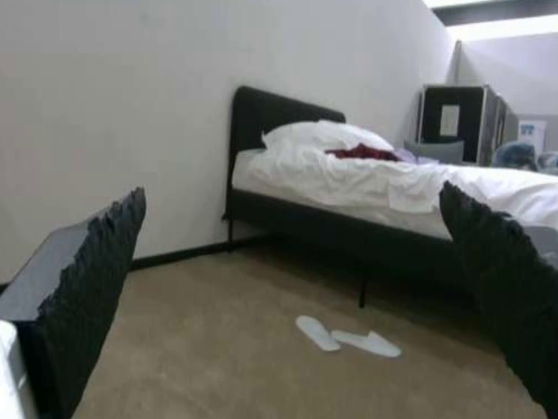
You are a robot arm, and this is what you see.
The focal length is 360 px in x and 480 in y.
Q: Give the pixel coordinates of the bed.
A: (x=429, y=194)
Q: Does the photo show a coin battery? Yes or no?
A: No
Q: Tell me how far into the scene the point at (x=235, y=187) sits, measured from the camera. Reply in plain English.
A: The estimated depth of the point at (x=235, y=187) from the camera is 225 cm.
